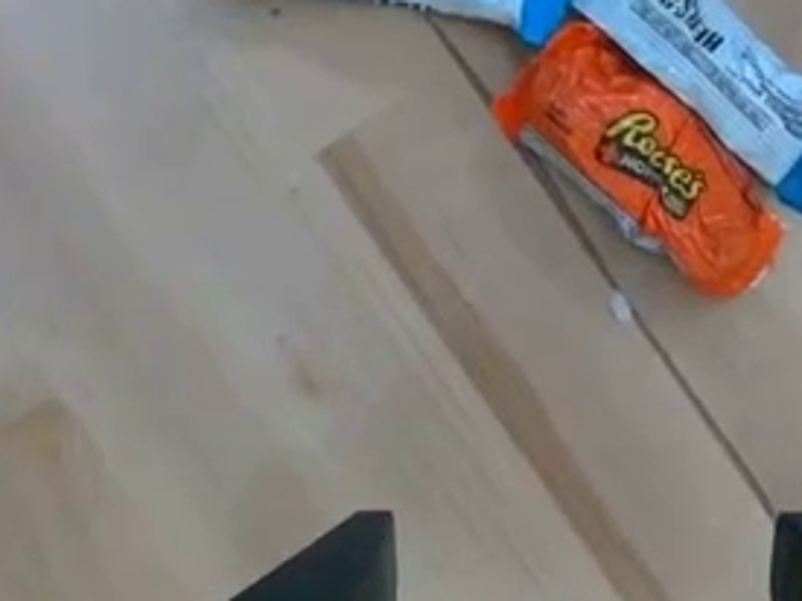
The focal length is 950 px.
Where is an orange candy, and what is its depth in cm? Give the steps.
Pixel: (587, 109)
Opposite edges: (531, 62), (765, 268)
Apparent size = √((765 - 531)² + (268 - 62)²) = 312 px
Real size ≈ 7.7 cm
Distance = focal length · real size / apparent size = 950 · 7.7 / 312 = 23.4 cm
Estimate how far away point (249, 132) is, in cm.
24.1
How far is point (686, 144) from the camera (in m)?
0.231
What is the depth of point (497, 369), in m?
0.244
